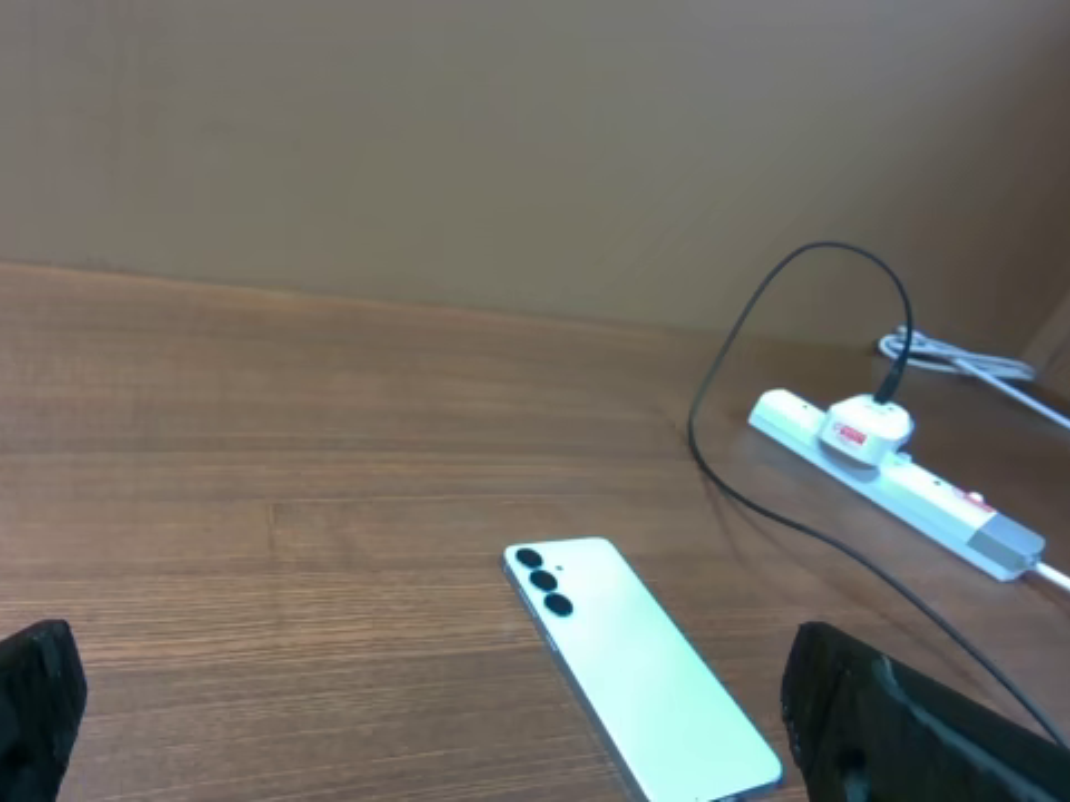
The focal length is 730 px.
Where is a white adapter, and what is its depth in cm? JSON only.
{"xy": [872, 428], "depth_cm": 51.4}
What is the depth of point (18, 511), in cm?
33.1
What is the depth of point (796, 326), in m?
0.80
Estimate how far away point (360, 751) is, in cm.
26.8
